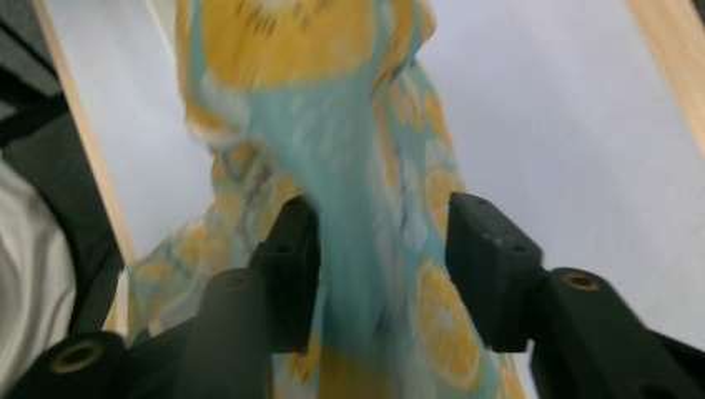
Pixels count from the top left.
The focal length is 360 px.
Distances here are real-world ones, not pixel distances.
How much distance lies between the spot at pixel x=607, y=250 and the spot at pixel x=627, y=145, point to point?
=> The spot at pixel x=627, y=145 lies at a distance from the spot at pixel x=607, y=250 of about 9.5 cm.
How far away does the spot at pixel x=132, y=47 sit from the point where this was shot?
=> The scene depth at the spot at pixel x=132, y=47 is 34.0 cm.
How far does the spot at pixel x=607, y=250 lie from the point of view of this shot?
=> Seen from the camera, the spot at pixel x=607, y=250 lies at a depth of 31.5 cm.
